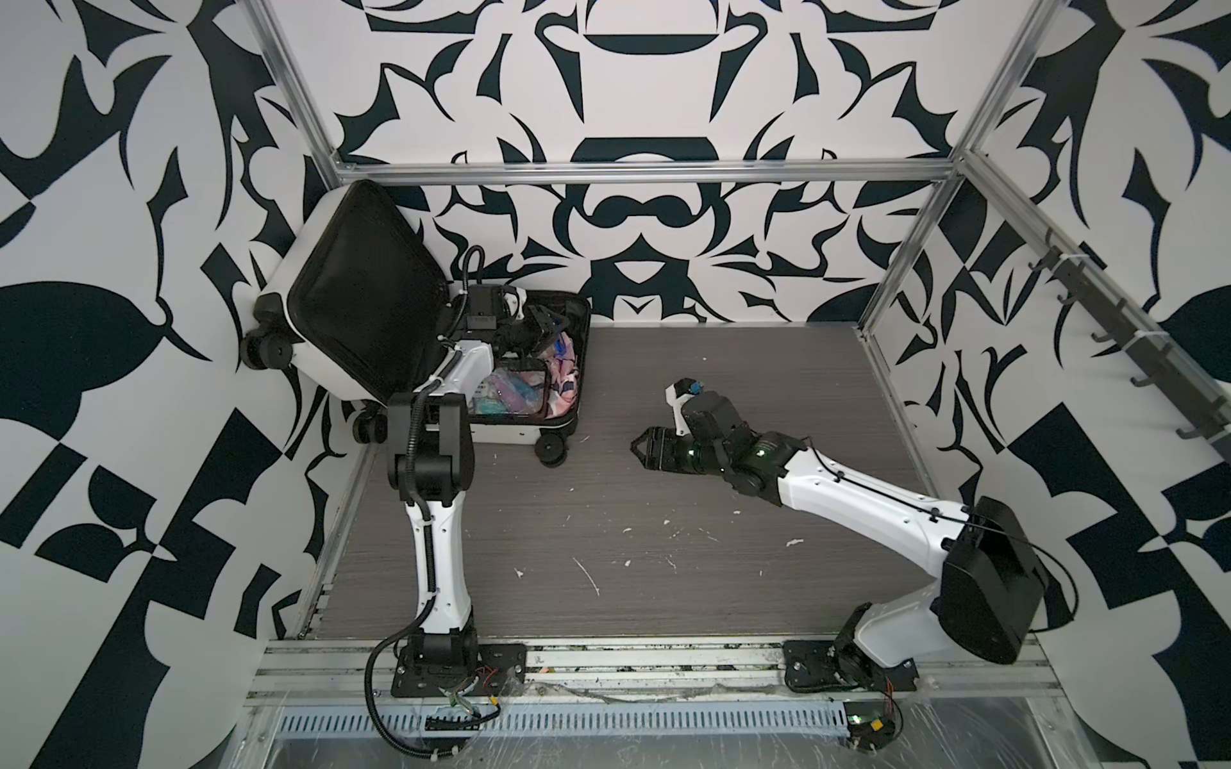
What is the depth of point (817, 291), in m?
1.214
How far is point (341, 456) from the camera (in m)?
1.001
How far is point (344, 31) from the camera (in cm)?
78.5
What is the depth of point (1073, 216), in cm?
72.6
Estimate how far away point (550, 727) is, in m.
0.709
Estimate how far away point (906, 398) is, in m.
1.139
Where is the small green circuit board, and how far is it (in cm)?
(870, 725), 71.4 cm
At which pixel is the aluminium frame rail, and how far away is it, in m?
(928, 170), 0.971 m
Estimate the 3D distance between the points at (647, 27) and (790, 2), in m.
0.227
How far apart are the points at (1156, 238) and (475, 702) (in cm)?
111.1
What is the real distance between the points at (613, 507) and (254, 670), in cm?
61.8
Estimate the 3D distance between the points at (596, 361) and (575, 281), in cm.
20.2
